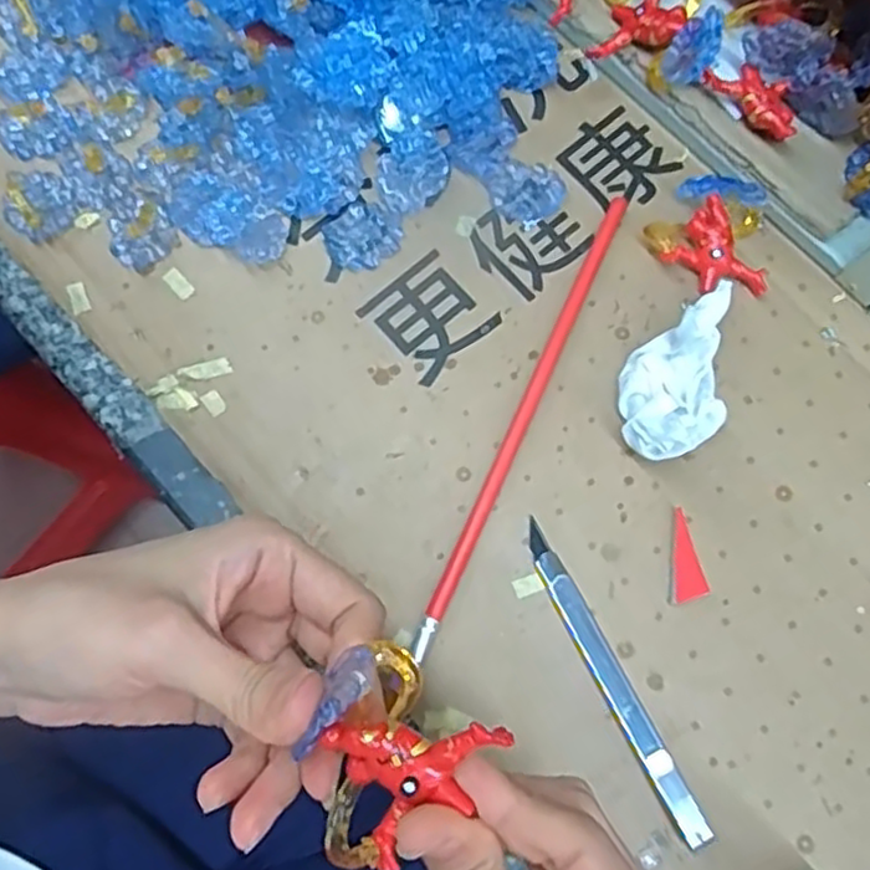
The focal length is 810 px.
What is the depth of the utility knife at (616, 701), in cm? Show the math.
Edges: (527, 531), (703, 845)
Actual size across the view ~ 14.7 cm
Size in pixels = sqrt((703 - 527)**2 + (845 - 531)**2) = 360 px
Depth = focal length * actual size / size in pixels = 810 * 14.7 / 360 = 33.1 cm
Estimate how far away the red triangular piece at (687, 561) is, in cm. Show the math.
Edges: (679, 507), (682, 603)
Actual size across the view ~ 4.2 cm
Size in pixels = sqrt((682 - 679)**2 + (603 - 507)**2) = 96 px
Depth = focal length * actual size / size in pixels = 810 * 4.2 / 96 = 35.4 cm
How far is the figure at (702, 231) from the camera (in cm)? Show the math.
Edges: (643, 229), (757, 229)
Actual size across the view ~ 5.2 cm
Size in pixels = 757 - 643 = 114 px
Depth = focal length * actual size / size in pixels = 810 * 5.2 / 114 = 36.9 cm
